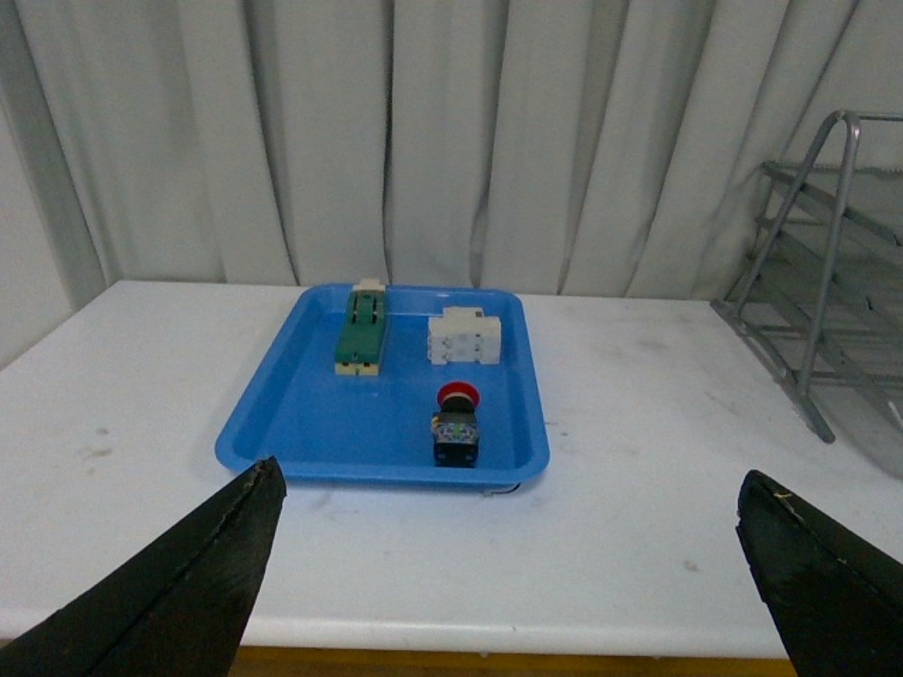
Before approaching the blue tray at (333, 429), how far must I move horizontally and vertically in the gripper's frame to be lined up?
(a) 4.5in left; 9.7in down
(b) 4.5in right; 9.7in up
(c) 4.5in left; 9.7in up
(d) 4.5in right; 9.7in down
a
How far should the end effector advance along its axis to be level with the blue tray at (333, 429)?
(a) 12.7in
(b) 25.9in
a
